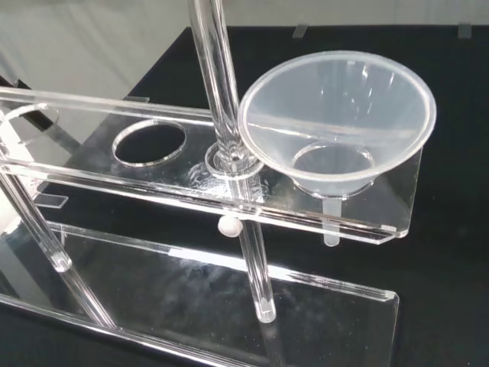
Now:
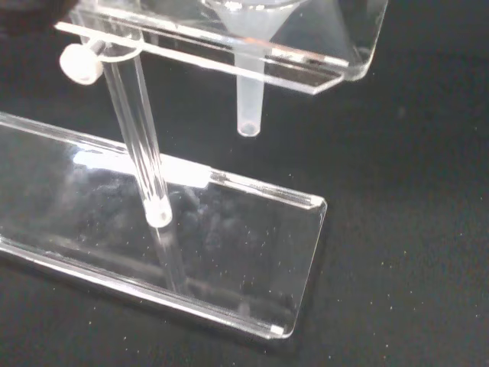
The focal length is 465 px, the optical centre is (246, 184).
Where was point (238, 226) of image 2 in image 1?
[328, 319]
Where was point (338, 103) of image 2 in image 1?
hidden
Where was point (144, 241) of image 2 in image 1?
[257, 334]
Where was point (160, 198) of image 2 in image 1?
[268, 301]
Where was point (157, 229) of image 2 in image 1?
[265, 324]
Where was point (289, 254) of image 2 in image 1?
[373, 341]
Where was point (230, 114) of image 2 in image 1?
hidden
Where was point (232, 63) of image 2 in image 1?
[321, 227]
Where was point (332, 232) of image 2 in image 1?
[406, 320]
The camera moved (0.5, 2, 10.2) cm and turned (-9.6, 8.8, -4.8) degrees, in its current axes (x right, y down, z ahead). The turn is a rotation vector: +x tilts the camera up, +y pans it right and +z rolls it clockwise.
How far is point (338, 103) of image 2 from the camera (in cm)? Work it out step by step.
Same point in image 1: hidden, so can't triangulate
Depth by eye ~ 37.2 cm
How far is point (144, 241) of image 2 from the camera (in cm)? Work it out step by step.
Same point in image 1: (257, 334)
Lens distortion: small
With the camera's turn undone = (257, 334) rotated by (9.6, -8.8, 4.8) degrees = (177, 250)
Disparity in x = 177 - 144 = 33 px
Pixels from centre = 177 - 246 = -69 px
Depth = (focal length * move right - pixels from centre * move ahead) / disparity = (465 * 0.5 - (-69) * 10.2) / 33 = (232.5 - (-703.8)) / 33 = 936.3 / 33 = 28.4 cm
